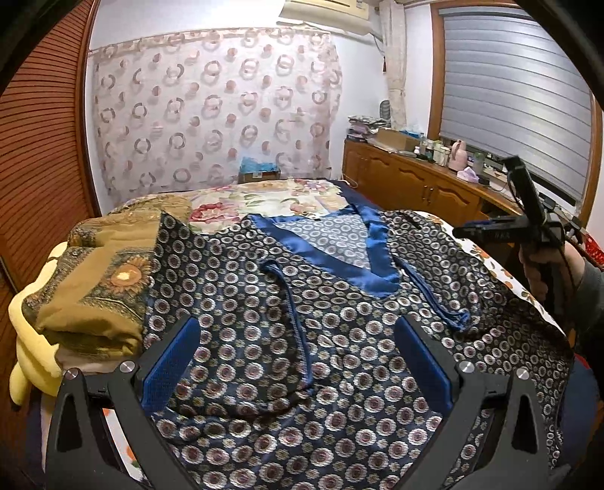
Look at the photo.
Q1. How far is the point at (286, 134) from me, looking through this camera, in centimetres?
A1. About 192.5 cm

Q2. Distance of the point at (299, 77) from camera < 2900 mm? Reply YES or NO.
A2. YES

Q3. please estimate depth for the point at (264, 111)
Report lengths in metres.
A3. About 1.761 m

